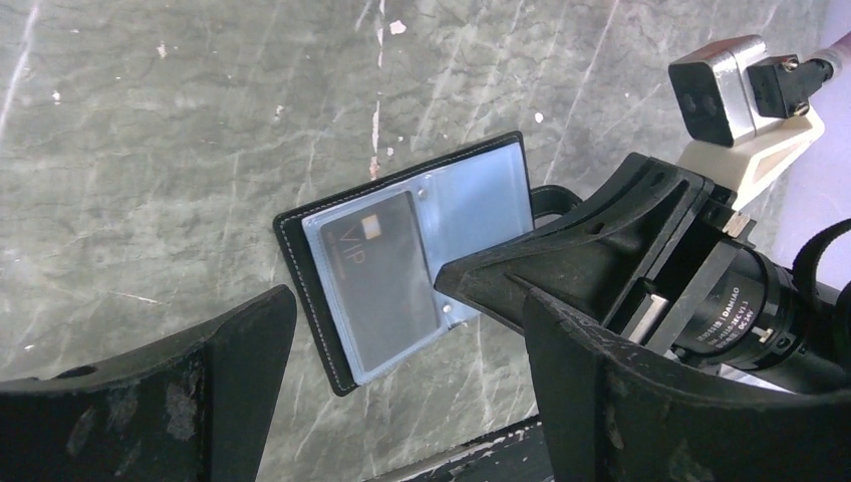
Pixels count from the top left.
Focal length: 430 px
How far forward, along the gripper's axis, is the dark VIP card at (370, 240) from the tips of the jaws?
58mm
Left or right of the gripper: the dark VIP card?
left
